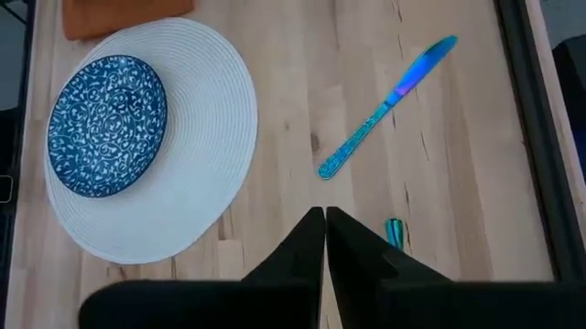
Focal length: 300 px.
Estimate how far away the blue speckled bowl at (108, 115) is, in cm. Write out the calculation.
Actual size ≈ 21.3 cm
Opposite edges: (74, 191), (140, 60)
Apparent size = sqrt((140 - 74)^2 + (191 - 60)^2) = 147 px
Depth = focal length * actual size / apparent size = 300 * 21.3 / 147 = 43.5 cm
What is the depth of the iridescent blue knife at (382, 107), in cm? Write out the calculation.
Actual size ≈ 22.7 cm
Opposite edges: (319, 175), (451, 35)
Apparent size = sqrt((451 - 319)^2 + (175 - 35)^2) = 192 px
Depth = focal length * actual size / apparent size = 300 * 22.7 / 192 = 35.5 cm
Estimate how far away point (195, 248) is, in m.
0.386
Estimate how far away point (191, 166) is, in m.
0.405
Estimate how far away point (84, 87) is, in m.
0.462
